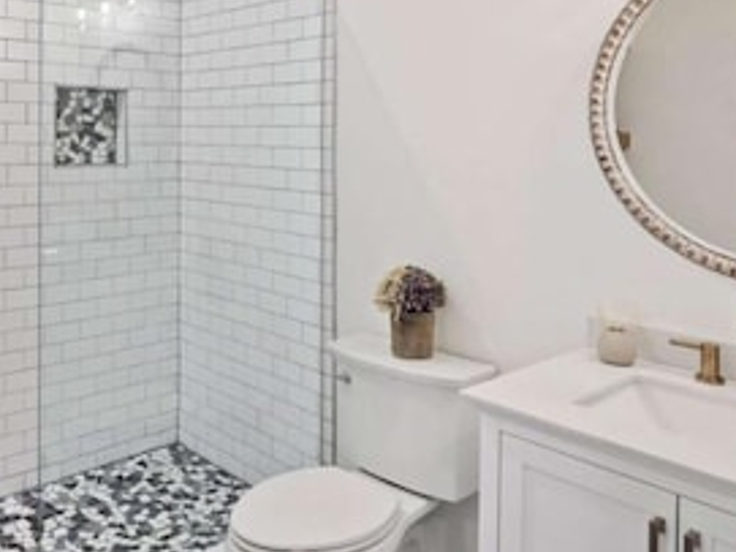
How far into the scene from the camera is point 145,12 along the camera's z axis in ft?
7.84

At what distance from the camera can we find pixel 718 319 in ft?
6.35

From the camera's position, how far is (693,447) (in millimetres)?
1569

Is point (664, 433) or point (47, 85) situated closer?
point (664, 433)

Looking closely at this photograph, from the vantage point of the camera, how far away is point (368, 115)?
8.06ft

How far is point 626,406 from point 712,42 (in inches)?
35.2

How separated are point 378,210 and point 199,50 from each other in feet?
3.18

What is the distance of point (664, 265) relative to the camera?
6.50ft

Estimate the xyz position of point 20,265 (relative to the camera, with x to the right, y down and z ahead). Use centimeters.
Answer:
(-139, -4, 263)

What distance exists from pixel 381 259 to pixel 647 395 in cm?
88

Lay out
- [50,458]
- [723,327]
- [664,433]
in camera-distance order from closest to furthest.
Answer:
[664,433], [723,327], [50,458]

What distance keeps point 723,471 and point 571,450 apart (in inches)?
10.7

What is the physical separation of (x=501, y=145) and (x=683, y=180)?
463 millimetres

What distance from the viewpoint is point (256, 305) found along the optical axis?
9.18ft

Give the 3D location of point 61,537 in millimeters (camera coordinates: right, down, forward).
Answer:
(-1078, 896, 2452)

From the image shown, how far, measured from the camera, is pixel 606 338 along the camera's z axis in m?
2.00

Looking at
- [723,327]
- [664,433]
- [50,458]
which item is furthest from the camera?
[50,458]

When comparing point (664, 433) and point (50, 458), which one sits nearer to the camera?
point (664, 433)

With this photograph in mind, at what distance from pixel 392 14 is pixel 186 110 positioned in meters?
0.87

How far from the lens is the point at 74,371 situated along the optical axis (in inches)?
93.0

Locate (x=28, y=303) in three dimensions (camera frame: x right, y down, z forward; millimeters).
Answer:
(-1370, 116, 2682)

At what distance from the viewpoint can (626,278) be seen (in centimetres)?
204
